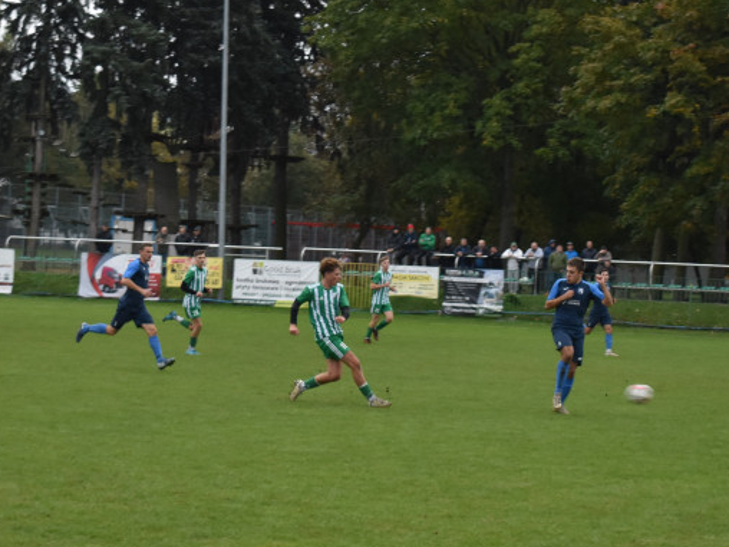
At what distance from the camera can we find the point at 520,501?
11062 millimetres

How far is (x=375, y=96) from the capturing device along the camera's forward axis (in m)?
57.3

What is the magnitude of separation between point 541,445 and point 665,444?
4.79 feet

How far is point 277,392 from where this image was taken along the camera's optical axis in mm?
18879

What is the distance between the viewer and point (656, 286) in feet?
128

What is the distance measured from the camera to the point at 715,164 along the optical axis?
43711 mm

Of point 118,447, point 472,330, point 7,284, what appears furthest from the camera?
point 7,284

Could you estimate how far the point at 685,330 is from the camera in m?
38.0

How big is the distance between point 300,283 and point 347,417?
25.3m

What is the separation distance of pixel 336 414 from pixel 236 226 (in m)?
44.0

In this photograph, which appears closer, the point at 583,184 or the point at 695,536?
the point at 695,536

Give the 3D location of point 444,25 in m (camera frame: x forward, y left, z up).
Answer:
(53.48, -3.17, 9.88)

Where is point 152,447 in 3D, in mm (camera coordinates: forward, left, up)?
(13317, 2078, -1702)

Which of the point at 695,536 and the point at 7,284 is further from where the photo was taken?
the point at 7,284

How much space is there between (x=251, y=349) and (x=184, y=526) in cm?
1680

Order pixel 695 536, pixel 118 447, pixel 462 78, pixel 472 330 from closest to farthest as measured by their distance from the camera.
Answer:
pixel 695 536 < pixel 118 447 < pixel 472 330 < pixel 462 78

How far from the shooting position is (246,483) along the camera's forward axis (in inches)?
452

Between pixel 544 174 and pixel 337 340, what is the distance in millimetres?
40811

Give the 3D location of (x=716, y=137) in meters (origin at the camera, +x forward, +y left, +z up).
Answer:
(46.21, -12.04, 4.66)

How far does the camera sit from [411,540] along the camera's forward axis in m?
9.50

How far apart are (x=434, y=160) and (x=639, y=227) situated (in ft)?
33.9

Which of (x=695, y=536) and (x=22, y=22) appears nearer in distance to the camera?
(x=695, y=536)

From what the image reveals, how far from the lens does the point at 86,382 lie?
19243 millimetres
